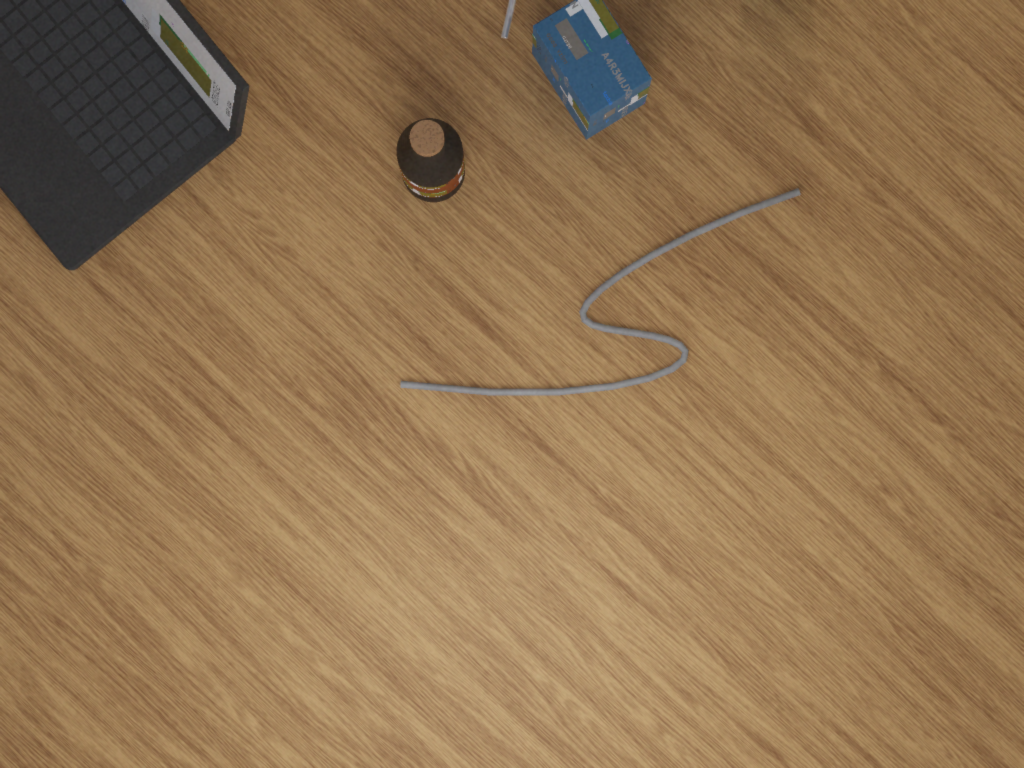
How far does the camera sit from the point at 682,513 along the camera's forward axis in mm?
2988

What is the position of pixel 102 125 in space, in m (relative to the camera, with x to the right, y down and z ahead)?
(-0.384, -0.242, 2.997)

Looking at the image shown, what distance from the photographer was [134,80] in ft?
9.841

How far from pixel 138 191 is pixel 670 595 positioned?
62.5 cm

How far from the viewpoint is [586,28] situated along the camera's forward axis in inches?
112.60

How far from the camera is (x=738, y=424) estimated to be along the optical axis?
299.3 centimetres

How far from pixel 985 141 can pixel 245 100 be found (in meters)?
0.700

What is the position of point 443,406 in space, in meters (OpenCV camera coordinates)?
(-0.064, 0.021, 2.994)

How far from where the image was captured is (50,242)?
9.814ft

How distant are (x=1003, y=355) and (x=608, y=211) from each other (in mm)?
394

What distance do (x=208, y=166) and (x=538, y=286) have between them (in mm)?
331

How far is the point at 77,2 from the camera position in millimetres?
3004

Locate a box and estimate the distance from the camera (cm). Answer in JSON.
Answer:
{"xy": [590, 64], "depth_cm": 285.8}

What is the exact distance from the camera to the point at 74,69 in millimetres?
3000

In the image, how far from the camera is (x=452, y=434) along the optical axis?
9.817 ft
